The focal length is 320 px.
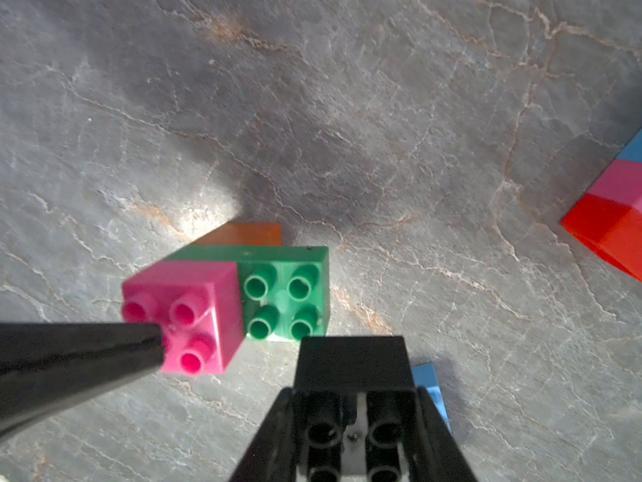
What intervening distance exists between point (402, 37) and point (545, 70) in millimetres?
68

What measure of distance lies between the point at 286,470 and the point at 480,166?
145mm

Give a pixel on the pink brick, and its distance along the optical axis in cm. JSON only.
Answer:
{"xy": [184, 291], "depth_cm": 11.0}

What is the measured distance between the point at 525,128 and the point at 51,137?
24.4cm

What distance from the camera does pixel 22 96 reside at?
0.582 ft

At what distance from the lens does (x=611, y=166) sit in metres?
0.143

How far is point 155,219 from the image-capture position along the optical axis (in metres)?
0.188

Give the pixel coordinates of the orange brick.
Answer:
(244, 235)

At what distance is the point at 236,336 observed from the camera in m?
0.128

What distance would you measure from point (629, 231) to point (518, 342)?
0.267ft

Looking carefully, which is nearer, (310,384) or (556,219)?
(310,384)

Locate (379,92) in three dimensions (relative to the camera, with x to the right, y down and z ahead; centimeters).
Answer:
(2.9, -6.7, 15.0)

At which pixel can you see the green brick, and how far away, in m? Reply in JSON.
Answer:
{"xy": [285, 295], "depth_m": 0.130}

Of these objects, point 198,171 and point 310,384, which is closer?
point 310,384

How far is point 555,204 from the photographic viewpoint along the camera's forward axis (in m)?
0.153

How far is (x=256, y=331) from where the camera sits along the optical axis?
13.2 centimetres

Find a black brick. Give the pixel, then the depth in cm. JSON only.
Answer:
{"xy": [350, 363], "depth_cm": 8.8}

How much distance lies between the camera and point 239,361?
20.9 centimetres

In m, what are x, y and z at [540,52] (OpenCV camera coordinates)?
(0.100, -0.080, 0.135)

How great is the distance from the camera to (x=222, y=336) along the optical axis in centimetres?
11.6
